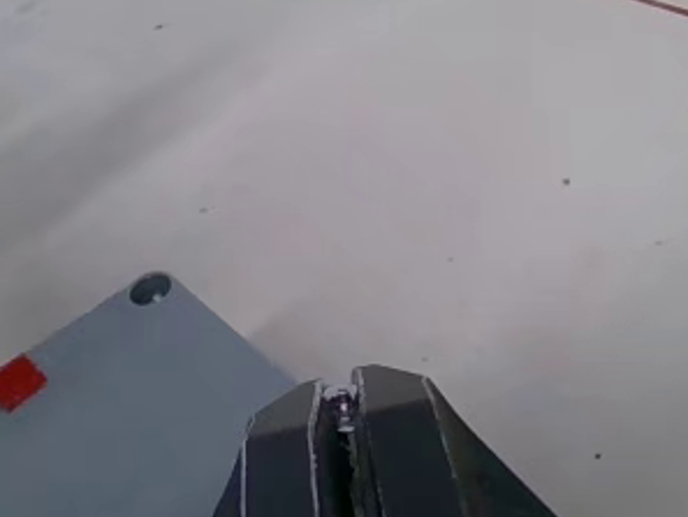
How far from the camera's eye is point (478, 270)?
21.2 centimetres

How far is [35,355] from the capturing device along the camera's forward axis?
0.145 metres

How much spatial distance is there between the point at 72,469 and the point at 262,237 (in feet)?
0.369

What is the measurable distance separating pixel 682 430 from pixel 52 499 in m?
0.117

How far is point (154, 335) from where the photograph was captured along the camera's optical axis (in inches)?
5.80

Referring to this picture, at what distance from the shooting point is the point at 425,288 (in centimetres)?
20.9

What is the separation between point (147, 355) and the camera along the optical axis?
144 millimetres

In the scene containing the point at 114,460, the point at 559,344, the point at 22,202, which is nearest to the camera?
the point at 114,460

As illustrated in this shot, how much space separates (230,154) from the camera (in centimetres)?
26.9

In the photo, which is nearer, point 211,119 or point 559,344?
point 559,344

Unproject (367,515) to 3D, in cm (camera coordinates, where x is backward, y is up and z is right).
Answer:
(-7.3, -2.1, 0.2)

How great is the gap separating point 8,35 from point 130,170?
12.3cm

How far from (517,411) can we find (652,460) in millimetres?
26

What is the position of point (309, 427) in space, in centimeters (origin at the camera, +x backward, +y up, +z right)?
(-9.0, -1.7, -0.4)

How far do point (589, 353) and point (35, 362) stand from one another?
0.111 meters

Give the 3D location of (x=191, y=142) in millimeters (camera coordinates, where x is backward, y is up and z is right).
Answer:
(-278, 35, -47)

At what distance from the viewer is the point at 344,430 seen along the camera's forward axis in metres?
0.094

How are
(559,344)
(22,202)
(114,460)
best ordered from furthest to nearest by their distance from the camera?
1. (22,202)
2. (559,344)
3. (114,460)

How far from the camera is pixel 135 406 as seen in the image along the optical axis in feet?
0.448

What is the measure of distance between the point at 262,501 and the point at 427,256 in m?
0.145

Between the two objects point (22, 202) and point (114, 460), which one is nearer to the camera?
point (114, 460)

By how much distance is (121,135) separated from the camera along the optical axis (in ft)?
0.953
